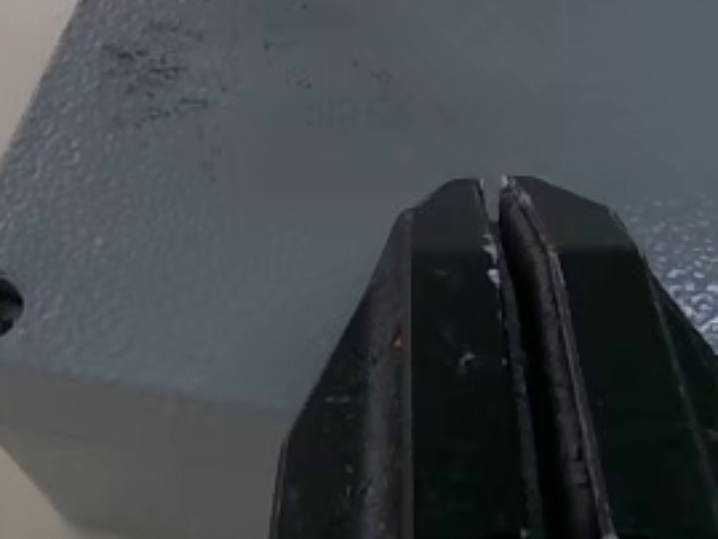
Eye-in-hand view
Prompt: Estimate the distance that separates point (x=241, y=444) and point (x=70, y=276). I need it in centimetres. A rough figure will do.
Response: ~2 cm

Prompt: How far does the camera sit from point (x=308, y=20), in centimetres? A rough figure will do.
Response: I'd estimate 12 cm.

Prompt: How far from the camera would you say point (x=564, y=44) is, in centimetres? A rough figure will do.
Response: 12 cm from the camera.

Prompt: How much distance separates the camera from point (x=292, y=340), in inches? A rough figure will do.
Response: About 4 in from the camera.

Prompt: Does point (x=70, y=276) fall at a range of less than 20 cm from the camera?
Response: yes

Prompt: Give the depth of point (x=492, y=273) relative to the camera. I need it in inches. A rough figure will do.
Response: About 3 in from the camera.

